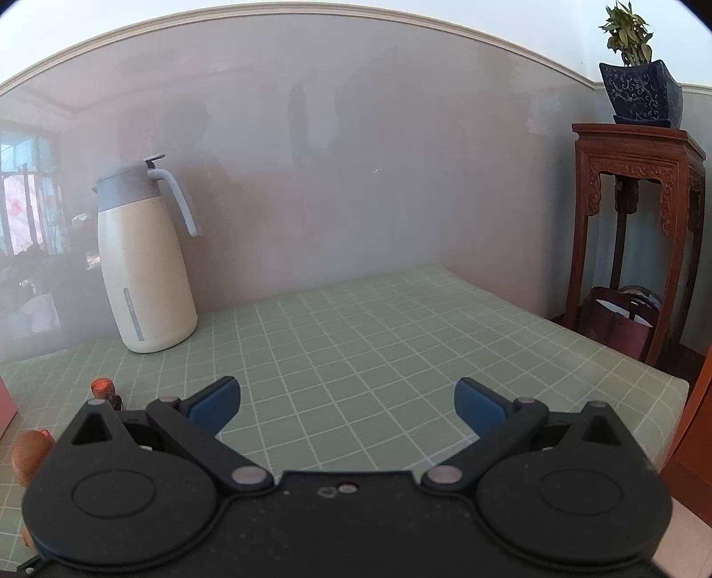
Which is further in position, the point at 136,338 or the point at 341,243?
the point at 341,243

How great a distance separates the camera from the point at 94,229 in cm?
42.2

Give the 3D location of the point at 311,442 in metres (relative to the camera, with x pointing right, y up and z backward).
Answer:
(-0.030, -0.111, -0.247)

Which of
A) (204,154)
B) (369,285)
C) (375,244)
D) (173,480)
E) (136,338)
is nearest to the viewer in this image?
(173,480)

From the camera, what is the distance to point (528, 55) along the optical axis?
1.944 ft

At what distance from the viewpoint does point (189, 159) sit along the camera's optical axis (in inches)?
17.79

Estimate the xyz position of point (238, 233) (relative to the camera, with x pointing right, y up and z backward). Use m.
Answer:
(-0.182, 0.114, -0.518)

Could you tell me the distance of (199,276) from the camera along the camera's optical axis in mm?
514

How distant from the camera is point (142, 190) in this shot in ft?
1.150

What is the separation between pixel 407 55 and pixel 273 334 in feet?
1.883

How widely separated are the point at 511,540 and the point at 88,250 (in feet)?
2.036

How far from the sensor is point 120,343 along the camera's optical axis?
436 mm

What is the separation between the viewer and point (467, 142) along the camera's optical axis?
2.009ft

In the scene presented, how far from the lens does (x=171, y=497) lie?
0.045 meters

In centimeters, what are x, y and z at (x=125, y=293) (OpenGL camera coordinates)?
(-29.3, 1.2, -36.3)

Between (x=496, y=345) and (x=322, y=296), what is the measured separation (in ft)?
0.950

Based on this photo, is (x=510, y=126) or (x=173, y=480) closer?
(x=173, y=480)

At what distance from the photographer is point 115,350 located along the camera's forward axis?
41.6cm

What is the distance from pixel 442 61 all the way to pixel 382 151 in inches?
10.34

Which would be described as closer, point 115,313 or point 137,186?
point 137,186

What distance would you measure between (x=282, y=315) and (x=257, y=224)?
0.539 feet

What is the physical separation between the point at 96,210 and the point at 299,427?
48.0 centimetres

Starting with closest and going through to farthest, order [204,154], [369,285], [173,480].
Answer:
1. [173,480]
2. [204,154]
3. [369,285]
